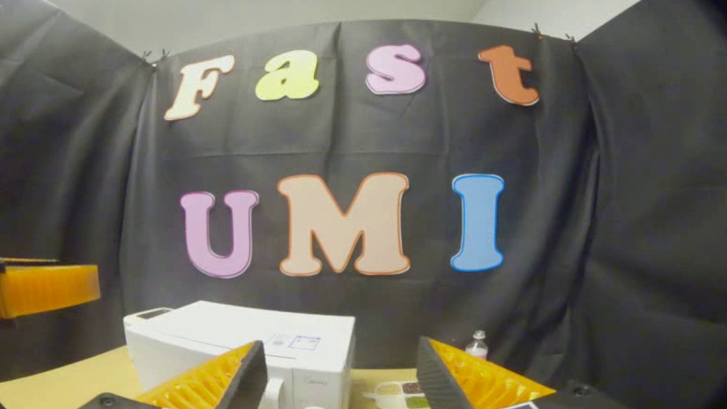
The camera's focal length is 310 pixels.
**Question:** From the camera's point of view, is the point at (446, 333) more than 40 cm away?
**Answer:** yep

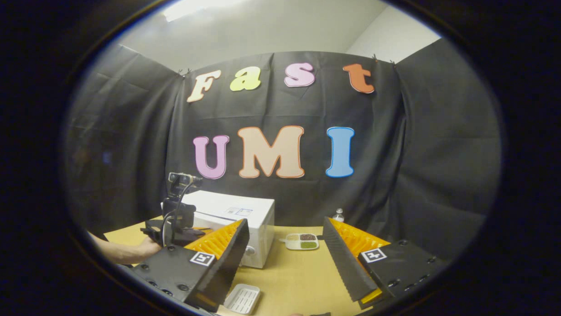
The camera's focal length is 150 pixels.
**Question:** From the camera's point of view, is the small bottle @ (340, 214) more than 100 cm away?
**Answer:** nope

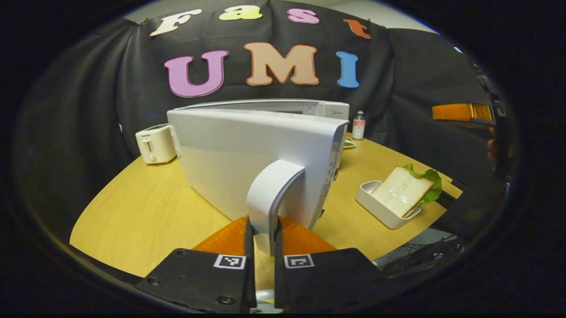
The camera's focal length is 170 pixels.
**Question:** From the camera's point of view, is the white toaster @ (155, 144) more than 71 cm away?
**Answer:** nope

